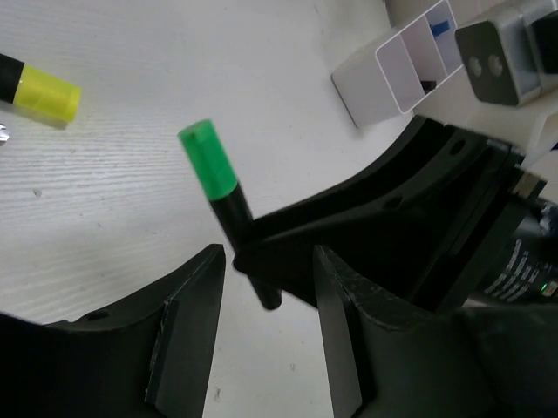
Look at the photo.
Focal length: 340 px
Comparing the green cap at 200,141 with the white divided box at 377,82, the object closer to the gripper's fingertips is the green cap.
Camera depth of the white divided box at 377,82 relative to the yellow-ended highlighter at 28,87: farther.
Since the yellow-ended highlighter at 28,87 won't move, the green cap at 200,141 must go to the left in the image to meet it.
